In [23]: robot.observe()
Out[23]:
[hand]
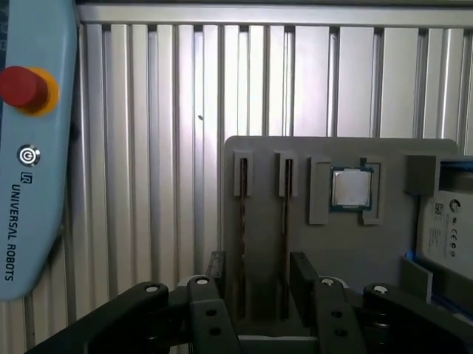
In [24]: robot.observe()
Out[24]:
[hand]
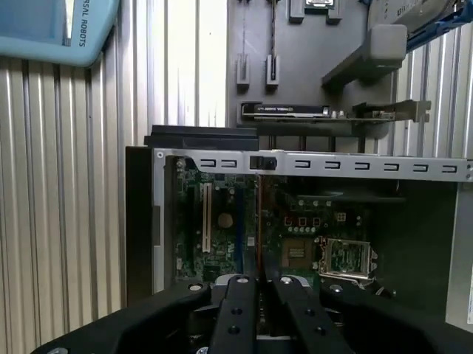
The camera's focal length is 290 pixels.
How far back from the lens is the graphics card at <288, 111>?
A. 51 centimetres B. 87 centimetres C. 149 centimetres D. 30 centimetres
D.
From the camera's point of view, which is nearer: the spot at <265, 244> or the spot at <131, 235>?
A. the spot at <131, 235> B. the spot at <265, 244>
A.
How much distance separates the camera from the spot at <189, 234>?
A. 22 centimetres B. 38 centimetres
B.
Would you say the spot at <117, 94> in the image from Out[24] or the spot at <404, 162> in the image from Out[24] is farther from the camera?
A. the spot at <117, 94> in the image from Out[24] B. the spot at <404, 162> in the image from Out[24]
A.
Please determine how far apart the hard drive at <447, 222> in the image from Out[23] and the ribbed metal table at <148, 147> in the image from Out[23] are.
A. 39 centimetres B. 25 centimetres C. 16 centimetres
B.
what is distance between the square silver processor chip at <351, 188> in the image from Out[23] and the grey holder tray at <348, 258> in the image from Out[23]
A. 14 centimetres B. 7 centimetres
B.
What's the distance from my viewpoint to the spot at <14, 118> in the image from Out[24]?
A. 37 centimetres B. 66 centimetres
A.
